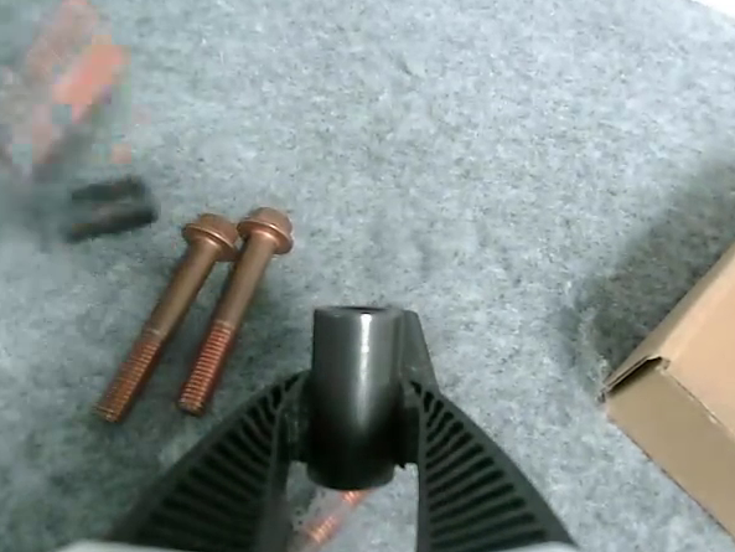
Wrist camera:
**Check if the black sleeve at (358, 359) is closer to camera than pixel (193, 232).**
yes

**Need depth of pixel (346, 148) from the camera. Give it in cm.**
around 23.2 centimeters

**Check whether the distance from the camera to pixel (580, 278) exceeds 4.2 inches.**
yes

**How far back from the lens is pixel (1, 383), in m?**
around 0.166 meters

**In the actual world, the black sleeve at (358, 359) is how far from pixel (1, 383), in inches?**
around 4.7 inches

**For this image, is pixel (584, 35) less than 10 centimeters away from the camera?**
no

